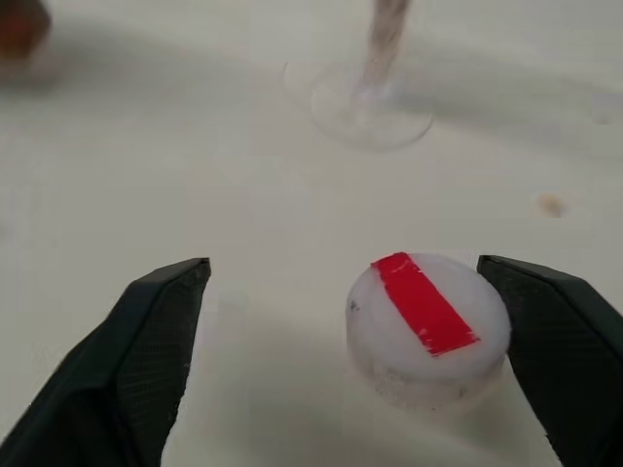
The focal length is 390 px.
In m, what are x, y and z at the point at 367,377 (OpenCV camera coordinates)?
(0.015, 0.034, 0.089)

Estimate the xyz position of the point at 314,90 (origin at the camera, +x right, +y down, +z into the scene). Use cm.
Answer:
(0.8, -9.0, 24.4)

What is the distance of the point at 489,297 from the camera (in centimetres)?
8.2

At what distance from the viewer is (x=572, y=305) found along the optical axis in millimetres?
69

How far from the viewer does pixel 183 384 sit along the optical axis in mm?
81

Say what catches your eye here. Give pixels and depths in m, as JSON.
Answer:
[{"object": "white cap", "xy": [428, 326], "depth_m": 0.075}]

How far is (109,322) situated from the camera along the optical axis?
0.065 metres

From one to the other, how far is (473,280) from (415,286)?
1.4 cm

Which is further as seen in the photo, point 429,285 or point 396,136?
point 396,136

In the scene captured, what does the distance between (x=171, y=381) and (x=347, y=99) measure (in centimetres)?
20.5

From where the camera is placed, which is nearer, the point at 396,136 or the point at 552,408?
the point at 552,408

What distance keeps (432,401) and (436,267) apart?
0.028 meters

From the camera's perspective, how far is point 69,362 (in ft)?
0.197

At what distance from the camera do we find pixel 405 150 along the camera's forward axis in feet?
0.716

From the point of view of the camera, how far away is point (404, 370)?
0.242 feet

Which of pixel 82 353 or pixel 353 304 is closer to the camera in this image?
pixel 82 353

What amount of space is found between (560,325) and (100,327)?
0.083 metres

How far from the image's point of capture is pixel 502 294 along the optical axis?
9.0 centimetres
